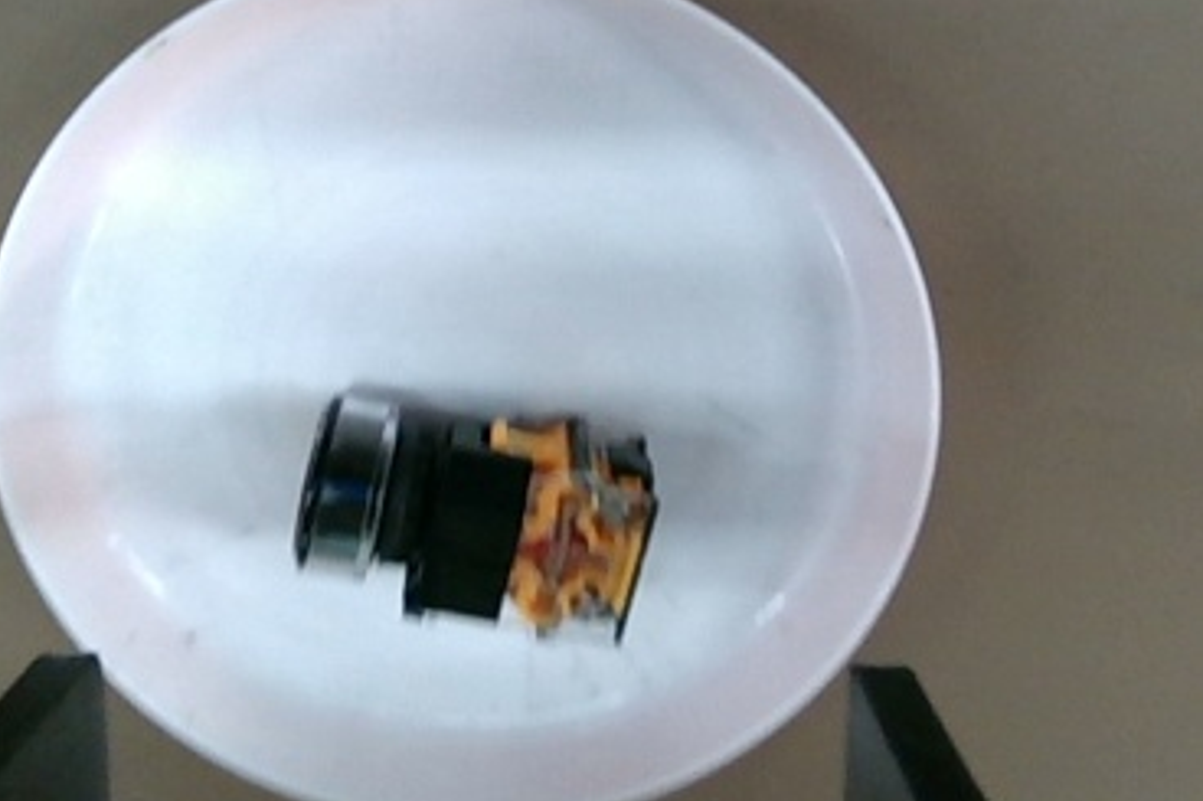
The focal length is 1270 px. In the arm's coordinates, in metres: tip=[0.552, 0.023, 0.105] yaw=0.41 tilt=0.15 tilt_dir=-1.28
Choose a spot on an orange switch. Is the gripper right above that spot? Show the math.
Orange switch: pixel (482, 521)
Going straight down, the gripper lands at: (518, 420)
Offset right in the image ≈ -0.006 m
Offset up in the image ≈ -0.015 m
Image right, in the arm's axes = (cos(yaw), sin(yaw)) = (cos(0.41), sin(0.41)) = (0.917, 0.399)
Image up, in the arm's axes = (-sin(yaw), cos(yaw)) = (-0.399, 0.917)
Move = offset right × image right + offset up × image up = -0.006 × (0.917, 0.399) + (-0.015) × (-0.399, 0.917) = (0.000, -0.016) m
New position = tip + move = (0.552, 0.023) + (0.000, -0.016) = (0.552, 0.007) m
Length of the move = √(0.000² + (-0.016)²) = 0.016 m
Lined up (within 0.02 m)? 0.016 < 0.02, so yes
